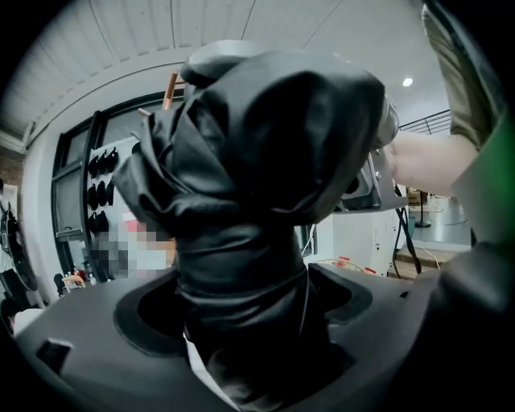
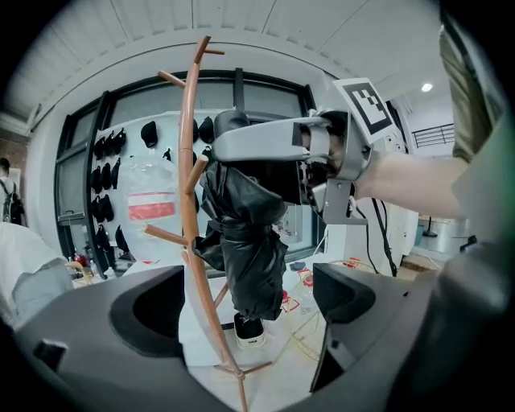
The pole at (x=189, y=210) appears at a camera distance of 23.2 centimetres.
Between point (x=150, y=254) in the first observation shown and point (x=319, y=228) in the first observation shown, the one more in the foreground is point (x=150, y=254) in the first observation shown.
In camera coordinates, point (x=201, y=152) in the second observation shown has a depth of 97.3 centimetres.
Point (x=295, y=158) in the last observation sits 10.7 centimetres from the camera.
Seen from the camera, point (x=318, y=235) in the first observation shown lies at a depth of 131.9 centimetres.
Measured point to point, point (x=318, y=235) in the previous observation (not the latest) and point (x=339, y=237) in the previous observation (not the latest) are 29.3 centimetres apart.
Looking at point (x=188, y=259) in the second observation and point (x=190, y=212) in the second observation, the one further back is point (x=188, y=259) in the second observation.
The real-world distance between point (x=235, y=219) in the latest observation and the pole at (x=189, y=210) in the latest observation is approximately 15.8 centimetres.
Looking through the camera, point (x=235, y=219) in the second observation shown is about 12.4 centimetres away.
